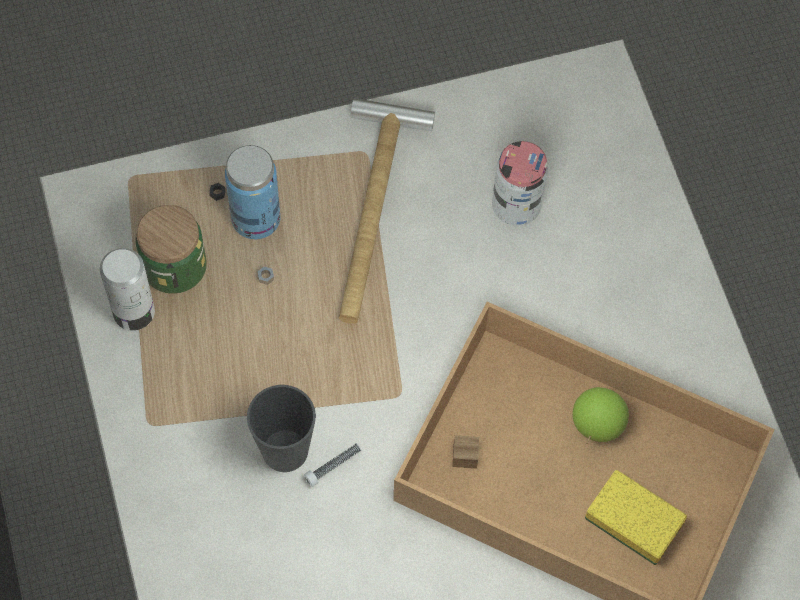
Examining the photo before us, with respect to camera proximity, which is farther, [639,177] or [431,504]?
[639,177]

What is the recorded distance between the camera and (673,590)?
213.7cm

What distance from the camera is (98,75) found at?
11.562ft

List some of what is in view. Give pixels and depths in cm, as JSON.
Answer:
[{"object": "jar", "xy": [519, 183], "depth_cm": 224.6}, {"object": "hammer", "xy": [376, 191], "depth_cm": 233.7}]

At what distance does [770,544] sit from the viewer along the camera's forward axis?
2167mm

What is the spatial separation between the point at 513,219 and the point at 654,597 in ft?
1.769

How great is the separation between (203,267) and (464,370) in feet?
1.172

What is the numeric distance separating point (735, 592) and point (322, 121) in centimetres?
82.0

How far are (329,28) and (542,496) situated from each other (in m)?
1.629

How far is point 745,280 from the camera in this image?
11.005 feet

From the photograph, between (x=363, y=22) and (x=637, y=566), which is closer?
(x=637, y=566)

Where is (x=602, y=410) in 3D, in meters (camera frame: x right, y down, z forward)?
(0.244, 0.133, 2.162)

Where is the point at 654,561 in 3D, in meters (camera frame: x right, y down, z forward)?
(0.303, 0.311, 2.140)

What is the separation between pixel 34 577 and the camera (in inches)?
121.54

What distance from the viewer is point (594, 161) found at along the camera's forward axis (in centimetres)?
239.2

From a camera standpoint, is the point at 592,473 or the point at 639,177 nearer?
the point at 592,473

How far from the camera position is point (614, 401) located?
2170 mm

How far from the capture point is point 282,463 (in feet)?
7.070
